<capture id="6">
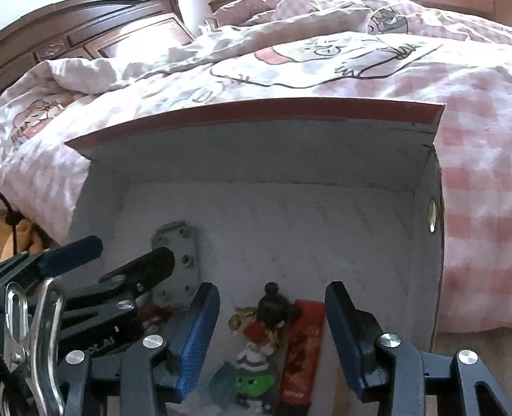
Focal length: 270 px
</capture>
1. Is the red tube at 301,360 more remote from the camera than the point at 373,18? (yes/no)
No.
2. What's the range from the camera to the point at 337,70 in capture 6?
23.8 centimetres.
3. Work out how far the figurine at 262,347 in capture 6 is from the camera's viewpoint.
14.8 centimetres.
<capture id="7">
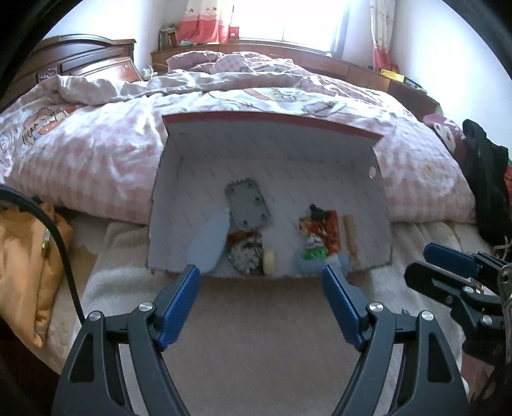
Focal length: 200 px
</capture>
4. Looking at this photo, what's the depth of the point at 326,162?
28.0 centimetres.
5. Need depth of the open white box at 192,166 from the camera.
26.0 centimetres.
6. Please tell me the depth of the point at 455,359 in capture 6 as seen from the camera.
5.8 centimetres.
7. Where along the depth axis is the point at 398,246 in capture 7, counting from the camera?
26.6 centimetres.
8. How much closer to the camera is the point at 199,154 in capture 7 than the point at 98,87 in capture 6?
28.0 centimetres.
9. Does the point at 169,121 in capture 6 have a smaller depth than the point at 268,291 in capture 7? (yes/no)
Yes.
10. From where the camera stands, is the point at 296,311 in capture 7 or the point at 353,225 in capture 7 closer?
The point at 296,311 in capture 7.
